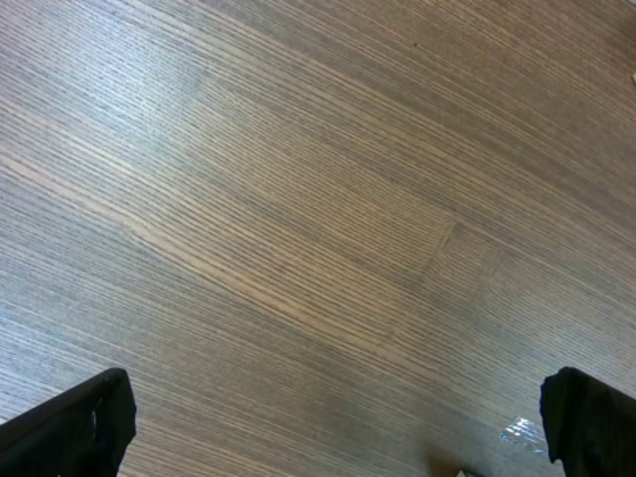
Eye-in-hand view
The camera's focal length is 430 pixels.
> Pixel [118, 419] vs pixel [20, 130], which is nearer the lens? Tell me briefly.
Closer: pixel [118, 419]
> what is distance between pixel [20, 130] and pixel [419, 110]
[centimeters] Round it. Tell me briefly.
Best guess: 22cm.
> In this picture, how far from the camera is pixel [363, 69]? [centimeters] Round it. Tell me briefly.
24cm from the camera.
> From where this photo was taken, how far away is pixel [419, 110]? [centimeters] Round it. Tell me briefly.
Somewhere near 25cm.
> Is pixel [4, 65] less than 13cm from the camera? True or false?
False.
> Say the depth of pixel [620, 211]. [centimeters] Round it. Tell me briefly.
26cm from the camera.
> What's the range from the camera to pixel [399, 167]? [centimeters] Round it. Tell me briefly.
It's about 25cm away.
